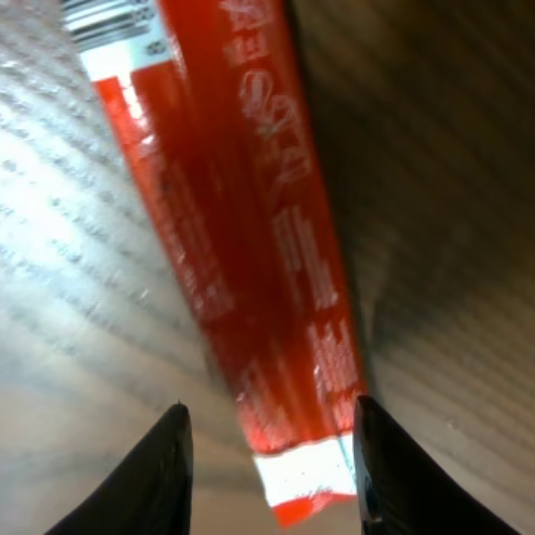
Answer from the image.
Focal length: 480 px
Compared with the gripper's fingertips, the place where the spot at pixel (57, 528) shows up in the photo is lower.
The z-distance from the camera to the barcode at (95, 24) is 7 cm.
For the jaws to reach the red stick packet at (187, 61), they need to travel 1 cm to the left, 7 cm up and 1 cm forward.
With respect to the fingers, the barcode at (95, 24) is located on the left.
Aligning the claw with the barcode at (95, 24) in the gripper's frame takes 2 cm to the left and 7 cm up.
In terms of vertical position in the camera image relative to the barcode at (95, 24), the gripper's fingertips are further down.
